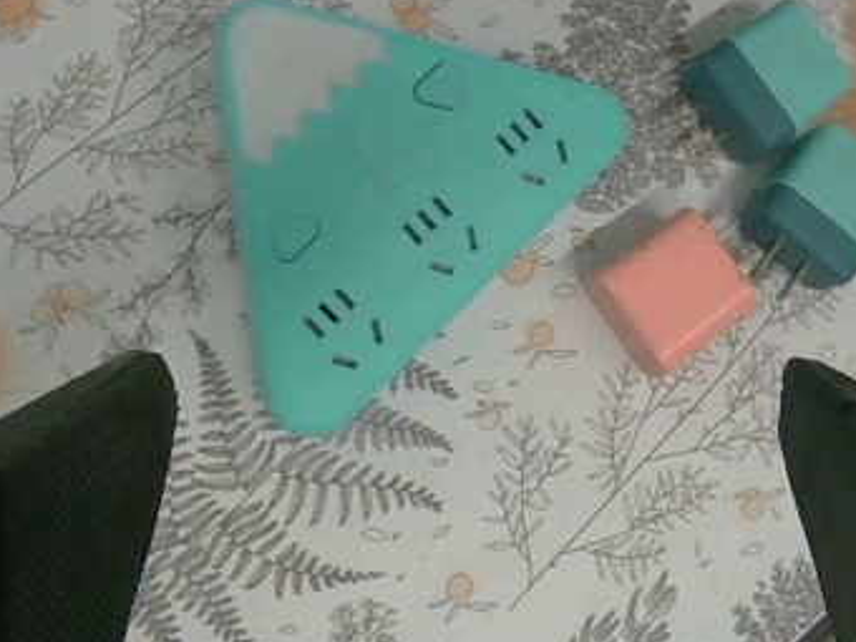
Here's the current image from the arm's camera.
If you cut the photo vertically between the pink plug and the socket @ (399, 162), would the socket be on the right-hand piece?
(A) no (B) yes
A

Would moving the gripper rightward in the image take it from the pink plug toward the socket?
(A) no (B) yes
A

